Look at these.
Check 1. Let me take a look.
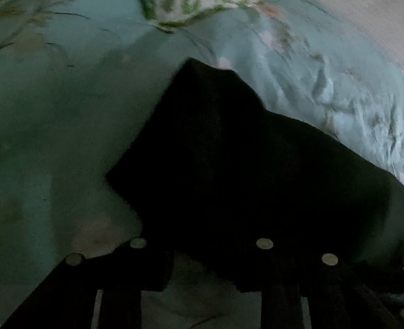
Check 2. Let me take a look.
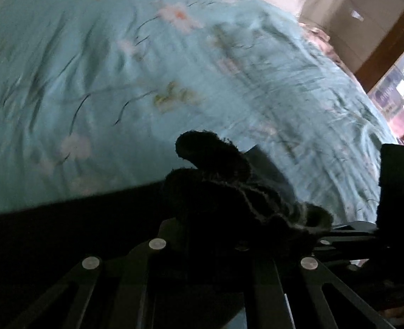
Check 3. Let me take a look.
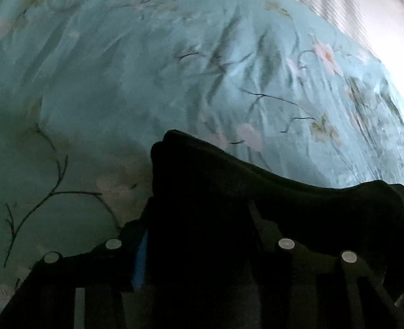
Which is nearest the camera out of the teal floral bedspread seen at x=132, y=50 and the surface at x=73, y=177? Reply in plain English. Of the teal floral bedspread seen at x=132, y=50 and the surface at x=73, y=177, the camera is closer to the surface at x=73, y=177.
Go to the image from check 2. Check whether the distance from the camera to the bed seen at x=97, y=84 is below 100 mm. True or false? False.
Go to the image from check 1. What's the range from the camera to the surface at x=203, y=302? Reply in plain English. The camera is separated from the surface at x=203, y=302 by 119 mm.
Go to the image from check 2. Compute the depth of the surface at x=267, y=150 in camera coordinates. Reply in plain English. Seen from the camera, the surface at x=267, y=150 lies at a depth of 283 mm.
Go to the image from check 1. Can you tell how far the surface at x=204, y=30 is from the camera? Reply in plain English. Along the camera's viewing axis, the surface at x=204, y=30 is 232 mm out.
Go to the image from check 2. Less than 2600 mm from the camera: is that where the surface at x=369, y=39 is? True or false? True.
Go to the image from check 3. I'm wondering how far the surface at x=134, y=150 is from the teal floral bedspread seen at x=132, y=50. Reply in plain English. The vector from the teal floral bedspread seen at x=132, y=50 to the surface at x=134, y=150 has a length of 109 mm.
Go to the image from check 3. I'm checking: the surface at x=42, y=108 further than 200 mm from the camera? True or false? False.
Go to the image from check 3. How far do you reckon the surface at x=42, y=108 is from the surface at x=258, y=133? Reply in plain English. The 3D distance between the surface at x=42, y=108 and the surface at x=258, y=133 comes to 197 mm.
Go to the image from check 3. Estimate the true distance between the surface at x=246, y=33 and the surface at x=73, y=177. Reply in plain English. The segment joining the surface at x=246, y=33 and the surface at x=73, y=177 has a length of 291 mm.
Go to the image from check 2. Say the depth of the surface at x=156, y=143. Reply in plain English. The camera is separated from the surface at x=156, y=143 by 219 mm.
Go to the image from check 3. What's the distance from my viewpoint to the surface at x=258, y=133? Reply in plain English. The picture puts the surface at x=258, y=133 at a depth of 210 mm.
